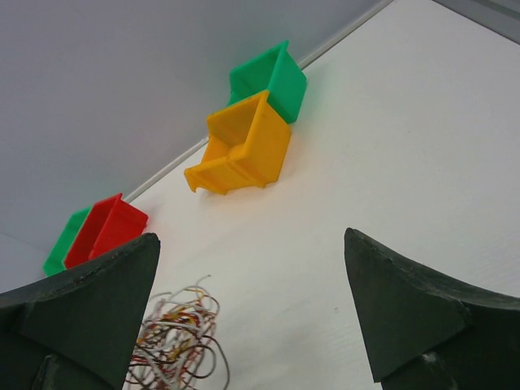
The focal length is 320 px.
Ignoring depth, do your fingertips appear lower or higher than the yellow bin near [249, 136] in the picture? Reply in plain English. In the picture, the fingertips appear lower than the yellow bin near [249, 136].
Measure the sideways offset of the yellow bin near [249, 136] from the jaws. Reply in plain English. Looks like 0.4 in to the left.
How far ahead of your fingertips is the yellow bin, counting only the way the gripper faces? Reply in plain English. 10.2 in in the pointing direction.
